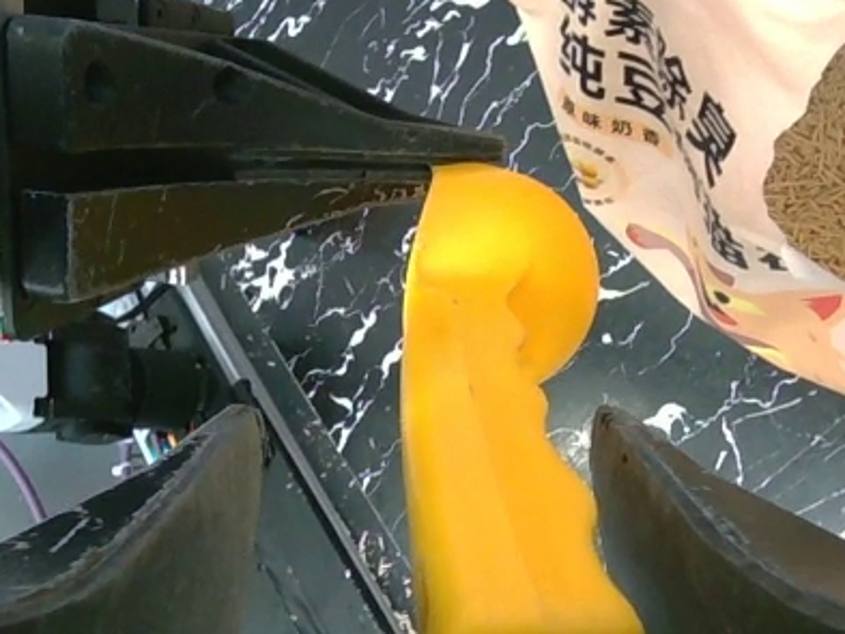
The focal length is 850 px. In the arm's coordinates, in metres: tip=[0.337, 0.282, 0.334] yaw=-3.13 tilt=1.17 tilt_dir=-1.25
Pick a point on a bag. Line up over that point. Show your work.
Bag: pixel (712, 76)
Where the gripper would land: (816, 467)
Error right in the image ≈ 0.026 m, ignoring height (the point only appears left of the landing spot because of the viewpoint)
Error up in the image ≈ 0.104 m
Image right, in the arm's axes = (cos(yaw), sin(yaw)) = (cos(-3.13), sin(-3.13)) = (-1.000, -0.012)
Image up, in the arm's axes = (-sin(yaw), cos(yaw)) = (0.012, -1.000)
Move = error right × image right + error up × image up = 0.026 × (-1.000, -0.012) + 0.104 × (0.012, -1.000) = (-0.025, -0.104) m
Goal = tip + move = (0.337, 0.282) + (-0.025, -0.104) = (0.312, 0.178) m
Length of the move = √((-0.025)² + (-0.104)²) = 0.107 m
Lined up before moving (within 0.02 m)? 0.107 ≥ 0.02, so no
